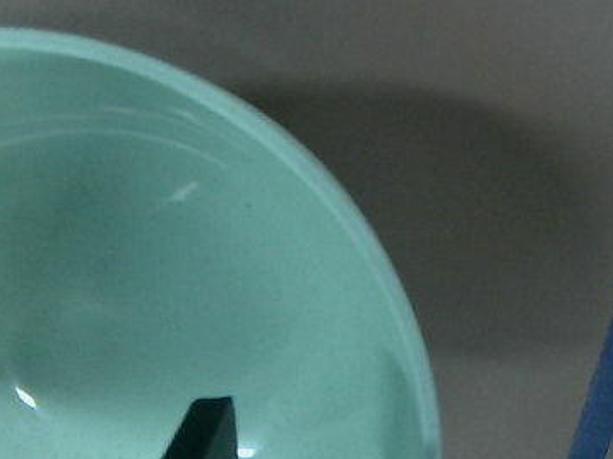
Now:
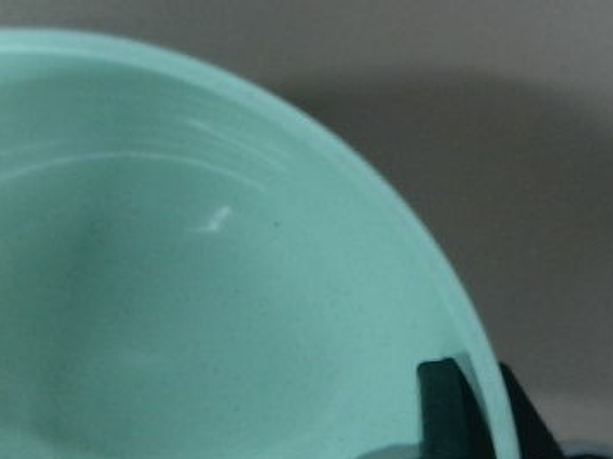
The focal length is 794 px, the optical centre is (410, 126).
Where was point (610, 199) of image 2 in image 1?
[570, 206]
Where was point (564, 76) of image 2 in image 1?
[536, 92]
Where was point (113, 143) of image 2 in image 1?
[120, 125]
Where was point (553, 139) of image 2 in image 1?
[523, 148]
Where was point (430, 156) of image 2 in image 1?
[409, 156]
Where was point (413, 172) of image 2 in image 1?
[393, 169]
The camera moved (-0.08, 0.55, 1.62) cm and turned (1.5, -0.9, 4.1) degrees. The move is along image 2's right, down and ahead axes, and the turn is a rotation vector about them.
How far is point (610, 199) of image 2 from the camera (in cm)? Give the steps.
Same point in image 1: (570, 206)
Lens distortion: small
With the camera's turn undone = (570, 206) rotated by (-1.5, 0.9, -4.1) degrees = (590, 215)
Parallax in x = 590 - 610 = -20 px
Pixels from centre = 590 - 410 = 180 px
Depth = (focal length × move right - pixels from centre × move ahead) / parallax = (794 × (-0.08) - 180 × 1.62) / (-20) = (-63.52 - 291.6) / (-20) = -355.12 / (-20) = 17.8 cm
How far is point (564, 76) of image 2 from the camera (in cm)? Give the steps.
Same point in image 1: (536, 92)
Lens distortion: small
With the camera's turn undone = (536, 92) rotated by (-1.5, 0.9, -4.1) degrees = (547, 103)
Parallax in y = 103 - 76 = 27 px
Pixels from centre = 103 - 126 = -23 px
Depth = (focal length × move down - pixels from centre × move ahead) / parallax = (794 × 0.55 - (-23) × 1.62) / 27 = (436.7 - (-37.26)) / 27 = 473.96 / 27 = 17.6 cm
